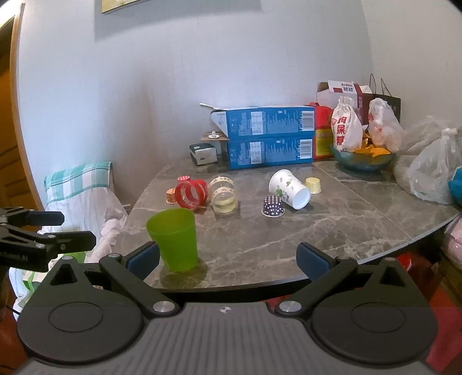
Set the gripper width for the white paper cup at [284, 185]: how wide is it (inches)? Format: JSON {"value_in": 2.2}
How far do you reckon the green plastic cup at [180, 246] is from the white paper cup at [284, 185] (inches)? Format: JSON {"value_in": 10.2}
